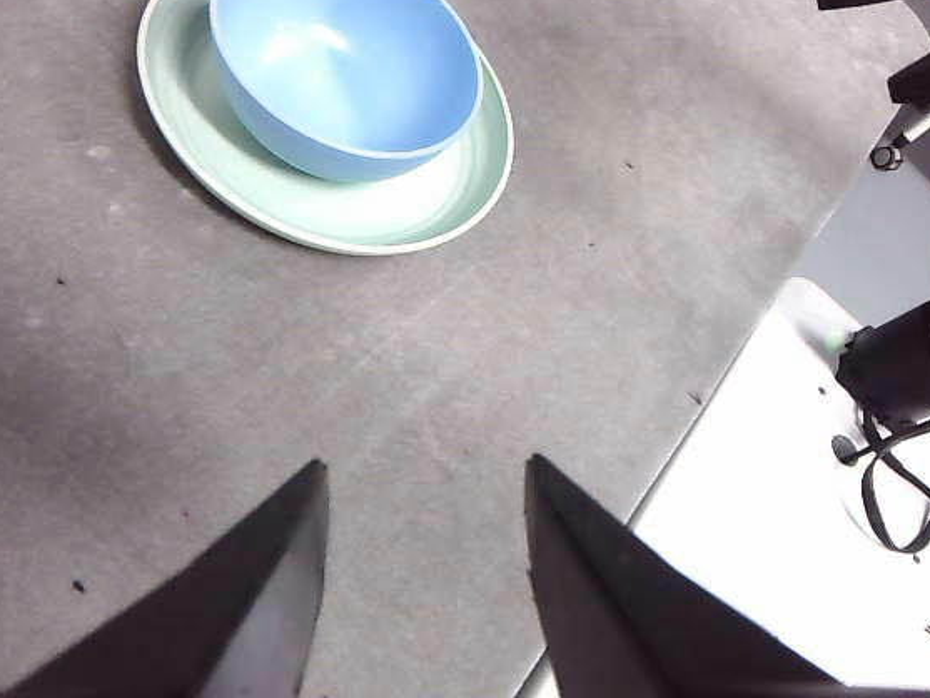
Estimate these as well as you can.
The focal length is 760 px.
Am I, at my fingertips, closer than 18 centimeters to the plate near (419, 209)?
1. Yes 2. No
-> 2
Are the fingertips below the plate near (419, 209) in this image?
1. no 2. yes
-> 2
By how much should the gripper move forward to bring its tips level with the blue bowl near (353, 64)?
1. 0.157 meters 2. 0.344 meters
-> 2
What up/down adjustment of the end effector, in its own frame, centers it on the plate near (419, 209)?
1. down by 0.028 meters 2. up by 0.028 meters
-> 1
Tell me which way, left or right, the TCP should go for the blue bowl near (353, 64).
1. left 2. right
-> 1
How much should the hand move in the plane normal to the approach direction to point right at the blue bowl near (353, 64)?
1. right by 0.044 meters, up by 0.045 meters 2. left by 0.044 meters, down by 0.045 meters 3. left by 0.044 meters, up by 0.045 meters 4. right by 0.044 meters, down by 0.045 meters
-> 3
